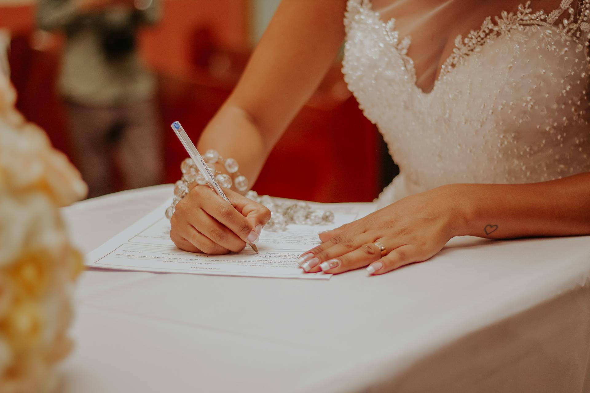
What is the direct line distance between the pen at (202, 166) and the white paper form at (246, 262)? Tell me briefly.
Estimated: 104 millimeters.
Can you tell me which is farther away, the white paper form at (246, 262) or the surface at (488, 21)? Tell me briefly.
I think the surface at (488, 21).
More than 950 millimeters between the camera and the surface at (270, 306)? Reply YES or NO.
NO
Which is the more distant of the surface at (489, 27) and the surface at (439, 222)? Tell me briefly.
Probably the surface at (489, 27).
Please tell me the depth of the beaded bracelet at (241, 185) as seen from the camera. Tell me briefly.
I'd estimate 842 millimeters.
